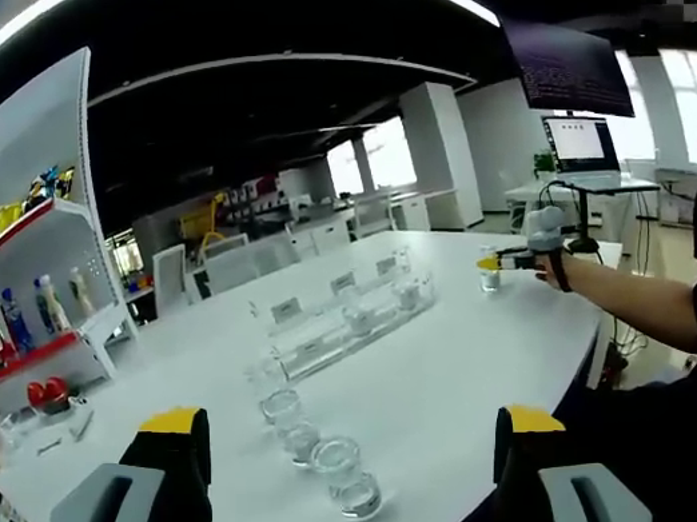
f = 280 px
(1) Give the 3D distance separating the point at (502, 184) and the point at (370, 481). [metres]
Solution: 5.58 m
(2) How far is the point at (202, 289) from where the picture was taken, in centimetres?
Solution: That's 231 cm.
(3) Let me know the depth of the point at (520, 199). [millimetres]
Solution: Looks like 2100 mm.
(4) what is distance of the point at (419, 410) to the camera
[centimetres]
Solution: Maybe 30 cm.
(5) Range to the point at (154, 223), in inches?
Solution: Approximately 177 in.
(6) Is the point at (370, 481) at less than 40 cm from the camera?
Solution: yes
